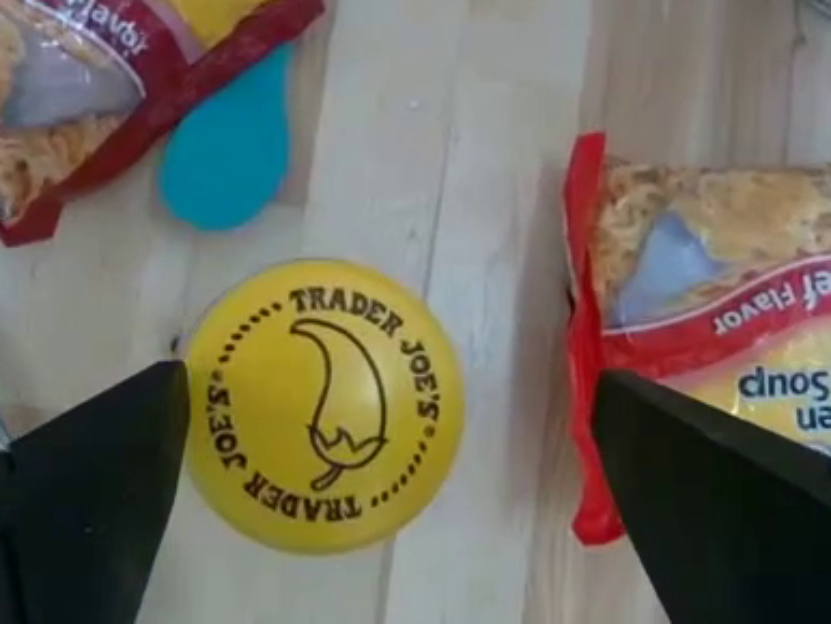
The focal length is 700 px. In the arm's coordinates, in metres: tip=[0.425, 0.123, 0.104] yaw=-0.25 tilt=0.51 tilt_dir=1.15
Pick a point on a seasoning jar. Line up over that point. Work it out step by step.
Seasoning jar: pixel (324, 403)
Spot straight below the gripper: (390, 393)
Error right in the image ≈ -0.011 m
Error up in the image ≈ -0.002 m
Image right, in the arm's axes = (cos(yaw), sin(yaw)) = (cos(-0.25), sin(-0.25)) = (0.969, -0.247)
Image up, in the arm's axes = (-sin(yaw), cos(yaw)) = (0.247, 0.969)
Move = error right · image right + error up · image up = -0.011 · (0.969, -0.247) + (-0.002) · (0.247, 0.969) = (-0.011, 0.001) m
Target = tip + move = (0.425, 0.123) + (-0.011, 0.001) = (0.414, 0.124) m
Length of the move = √((-0.011)² + 0.001²) = 0.011 m
Lined up before the move (within 0.02 m)? 0.011 < 0.02, so yes
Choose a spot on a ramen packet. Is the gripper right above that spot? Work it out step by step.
Ramen packet: pixel (786, 306)
Spot straight below the gripper: (390, 393)
Error right in the image ≈ 0.121 m
Error up in the image ≈ 0.022 m
Image right, in the arm's axes = (cos(yaw), sin(yaw)) = (cos(-0.25), sin(-0.25)) = (0.969, -0.247)
Image up, in the arm's axes = (-sin(yaw), cos(yaw)) = (0.247, 0.969)
Move = error right · image right + error up · image up = 0.121 · (0.969, -0.247) + 0.022 · (0.247, 0.969) = (0.123, -0.009) m
Target = tip + move = (0.425, 0.123) + (0.123, -0.009) = (0.548, 0.114) m
Length of the move = √(0.123² + (-0.009)²) = 0.123 m
Lined up (within 0.02 m)? 0.123 ≥ 0.02, so no
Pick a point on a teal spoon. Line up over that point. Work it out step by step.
Teal spoon: pixel (244, 112)
Spot straight below the gripper: (390, 393)
Error right in the image ≈ -0.029 m
Error up in the image ≈ 0.084 m
Image right, in the arm's axes = (cos(yaw), sin(yaw)) = (cos(-0.25), sin(-0.25)) = (0.969, -0.247)
Image up, in the arm's axes = (-sin(yaw), cos(yaw)) = (0.247, 0.969)
Move = error right · image right + error up · image up = -0.029 · (0.969, -0.247) + 0.084 · (0.247, 0.969) = (-0.007, 0.089) m
Target = tip + move = (0.425, 0.123) + (-0.007, 0.089) = (0.418, 0.212) m
Length of the move = √((-0.007)² + 0.089²) = 0.089 m
Lined up before the move (within 0.02 m)? 0.089 ≥ 0.02, so no
